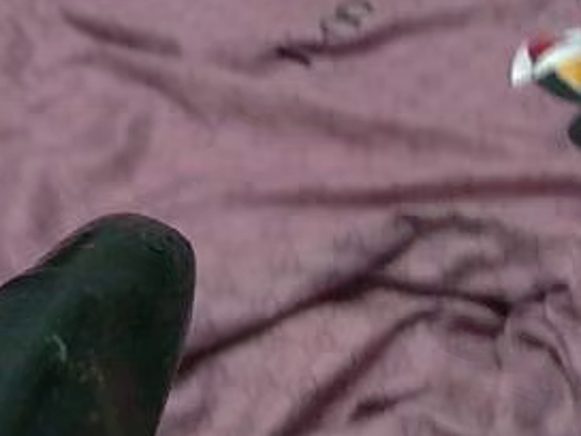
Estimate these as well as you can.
1. Looking at this photo, is point (447, 417) or point (24, 227) farther from where the picture was taken?
a. point (447, 417)
b. point (24, 227)
b.
2. At what distance from the camera does point (3, 11) appear?
a. 259.3 cm
b. 557.6 cm
c. 120.6 cm
d. 56.1 cm
d.
3. I'd like to know which is nearer the camera: point (101, 263) or point (248, 417).
a. point (248, 417)
b. point (101, 263)
b.
4. Point (233, 127) from point (3, 11), distance?
a. 33.8 cm
b. 58.4 cm
c. 11.3 cm
d. 19.6 cm
d.
5. Work out how far point (233, 127) is from the camera's viewpoint.
a. 45.8 cm
b. 25.7 cm
a.
6. i need the depth for point (436, 18)
a. 51.5 cm
b. 27.0 cm
a.
7. How much distance lies between point (101, 263) and point (248, 417), point to point?
a. 20.3 cm
b. 42.4 cm
a.
